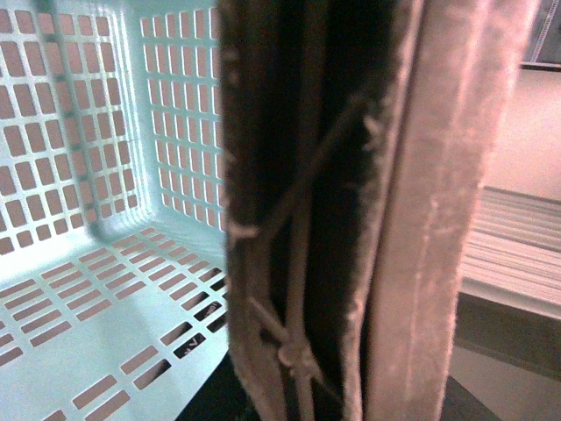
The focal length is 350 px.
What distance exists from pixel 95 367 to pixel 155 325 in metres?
0.04

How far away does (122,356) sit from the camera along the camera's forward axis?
231 millimetres

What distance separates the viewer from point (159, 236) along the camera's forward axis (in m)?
0.34

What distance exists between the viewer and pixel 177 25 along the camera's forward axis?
0.27 m

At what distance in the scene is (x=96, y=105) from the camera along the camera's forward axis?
11.67 inches

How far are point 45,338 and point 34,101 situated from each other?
0.17m

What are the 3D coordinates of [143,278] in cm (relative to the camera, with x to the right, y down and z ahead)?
(-11.5, 5.3, 29.3)

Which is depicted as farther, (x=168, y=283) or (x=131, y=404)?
(x=168, y=283)

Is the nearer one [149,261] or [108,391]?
[108,391]

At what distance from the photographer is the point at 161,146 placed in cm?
33.8

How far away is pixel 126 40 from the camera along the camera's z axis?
0.958 feet

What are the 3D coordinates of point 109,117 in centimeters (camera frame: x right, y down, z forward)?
(-15.1, -8.7, 30.7)

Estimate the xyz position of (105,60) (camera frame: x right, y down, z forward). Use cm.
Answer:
(-14.5, -12.9, 28.9)

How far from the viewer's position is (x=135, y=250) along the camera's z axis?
323mm

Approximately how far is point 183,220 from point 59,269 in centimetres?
11.6

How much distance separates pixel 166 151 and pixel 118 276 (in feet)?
0.41

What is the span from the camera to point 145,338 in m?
0.24

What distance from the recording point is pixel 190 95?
0.29 metres

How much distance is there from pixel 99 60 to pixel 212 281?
20.5cm

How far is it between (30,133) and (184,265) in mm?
158

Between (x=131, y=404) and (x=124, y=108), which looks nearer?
(x=131, y=404)
